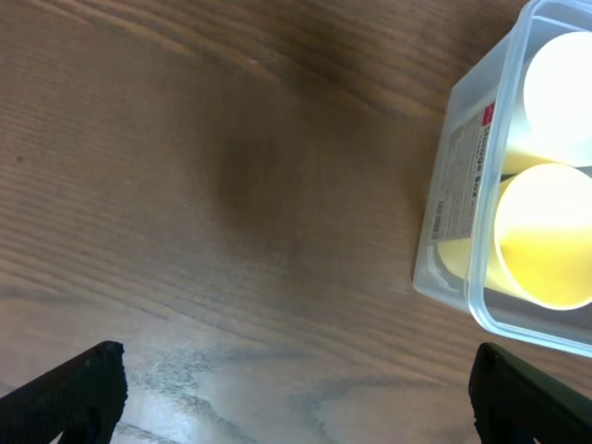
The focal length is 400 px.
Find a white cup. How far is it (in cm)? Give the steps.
Pixel: (581, 105)
Endpoints: (575, 32), (575, 165)
Span in the image = 165 - 32 = 133 px
Physical span ≈ 7.4 cm
Distance = focal length × physical span / span in the image = 400 × 7.4 / 133 = 22.3 cm
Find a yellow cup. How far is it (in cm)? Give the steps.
Pixel: (556, 234)
Endpoints: (546, 306), (568, 166)
Span in the image = √((568 - 546)² + (306 - 166)²) = 142 px
Physical span ≈ 7.7 cm
Distance = focal length × physical span / span in the image = 400 × 7.7 / 142 = 21.7 cm
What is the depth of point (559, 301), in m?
0.217
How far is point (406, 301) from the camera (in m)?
0.290
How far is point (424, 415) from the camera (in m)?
0.285
